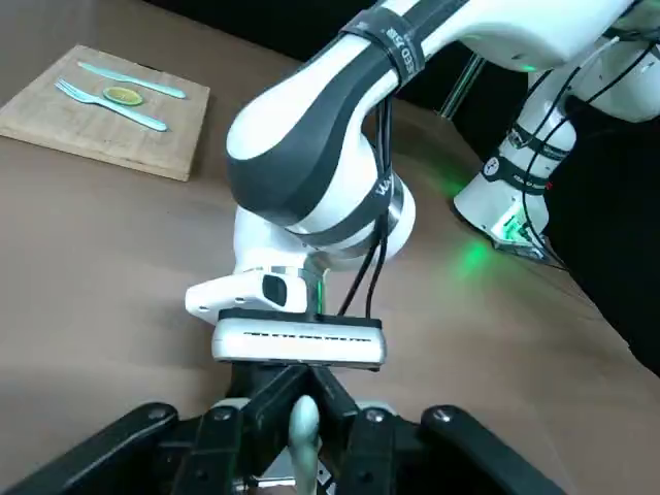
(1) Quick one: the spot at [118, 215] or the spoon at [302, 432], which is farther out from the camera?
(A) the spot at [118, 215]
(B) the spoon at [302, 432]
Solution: A
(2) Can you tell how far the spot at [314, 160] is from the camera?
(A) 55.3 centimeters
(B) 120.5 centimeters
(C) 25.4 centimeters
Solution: C
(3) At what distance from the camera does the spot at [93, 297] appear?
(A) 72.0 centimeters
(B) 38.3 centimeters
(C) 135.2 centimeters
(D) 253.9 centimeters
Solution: B
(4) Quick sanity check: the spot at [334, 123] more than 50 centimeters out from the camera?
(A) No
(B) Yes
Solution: A
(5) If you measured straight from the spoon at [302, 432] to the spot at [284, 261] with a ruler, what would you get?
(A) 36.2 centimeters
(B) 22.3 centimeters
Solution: B
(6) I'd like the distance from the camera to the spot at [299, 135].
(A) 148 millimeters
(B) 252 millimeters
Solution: B
